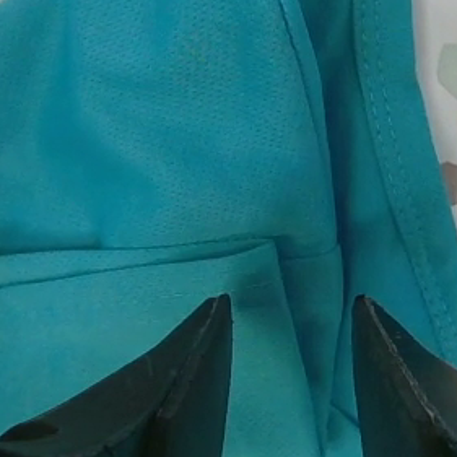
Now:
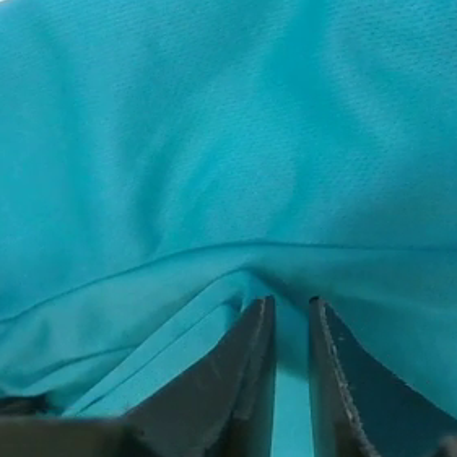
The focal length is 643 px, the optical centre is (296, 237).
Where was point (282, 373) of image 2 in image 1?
hidden
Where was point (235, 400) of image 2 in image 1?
on the gripper
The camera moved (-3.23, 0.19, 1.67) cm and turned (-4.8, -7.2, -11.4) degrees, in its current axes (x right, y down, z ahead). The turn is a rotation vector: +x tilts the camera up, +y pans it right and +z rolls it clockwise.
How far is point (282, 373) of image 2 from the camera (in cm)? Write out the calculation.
In image 1: hidden, so can't triangulate
Depth by eye ≈ 18.6 cm
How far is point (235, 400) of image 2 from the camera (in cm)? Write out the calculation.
In image 1: it moves with the camera, so can't triangulate
Depth by eye ≈ 9.4 cm
